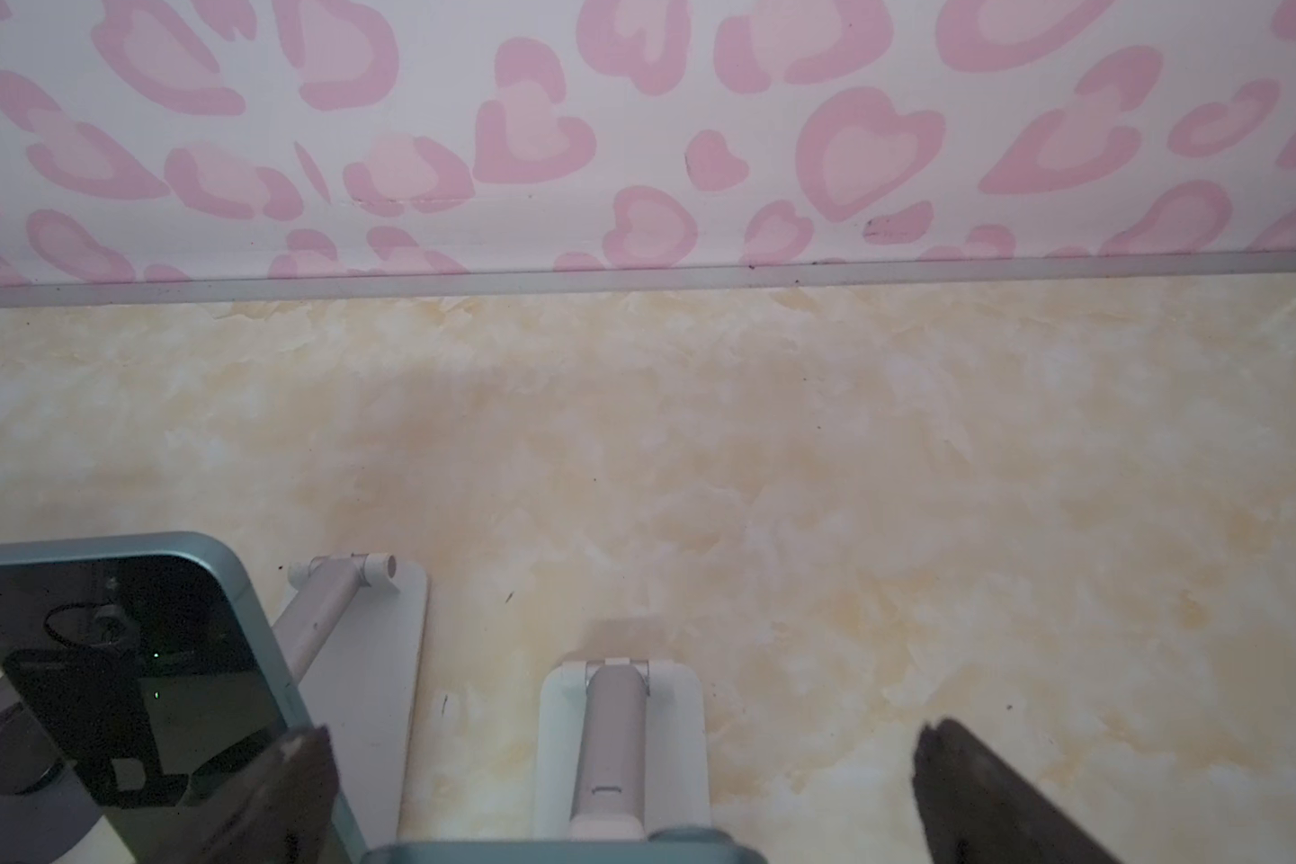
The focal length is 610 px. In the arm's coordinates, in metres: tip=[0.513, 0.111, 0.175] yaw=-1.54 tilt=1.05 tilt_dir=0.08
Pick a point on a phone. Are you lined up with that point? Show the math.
Phone: at (123, 629)
Going straight down, the gripper lands at: (657, 808)
Gap right in the image ≈ -0.126 m
Gap up in the image ≈ 0.029 m
Image right, in the arm's axes = (cos(yaw), sin(yaw)) = (cos(-1.54), sin(-1.54)) = (0.031, -1.000)
Image up, in the arm's axes = (-sin(yaw), cos(yaw)) = (1.000, 0.031)
Move = gap right × image right + gap up × image up = -0.126 × (0.031, -1.000) + 0.029 × (1.000, 0.031) = (0.025, 0.127) m
Target = tip + move = (0.513, 0.111) + (0.025, 0.127) = (0.538, 0.238) m
Distance to move = √(0.025² + 0.127²) = 0.129 m
Lined up (within 0.02 m)? 0.129 ≥ 0.02, so no
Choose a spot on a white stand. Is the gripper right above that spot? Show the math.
White stand: at (674, 734)
Going straight down, the gripper lands at: (657, 808)
Gap right in the image ≈ 0.008 m
Gap up in the image ≈ 0.023 m
Image right, in the arm's axes = (cos(yaw), sin(yaw)) = (cos(-1.54), sin(-1.54)) = (0.031, -1.000)
Image up, in the arm's axes = (-sin(yaw), cos(yaw)) = (1.000, 0.031)
Move = gap right × image right + gap up × image up = 0.008 × (0.031, -1.000) + 0.023 × (1.000, 0.031) = (0.023, -0.007) m
Target = tip + move = (0.513, 0.111) + (0.023, -0.007) = (0.536, 0.104) m
Distance to move = √(0.023² + (-0.007)²) = 0.024 m
Lined up (within 0.02 m)? 0.024 ≥ 0.02, so no
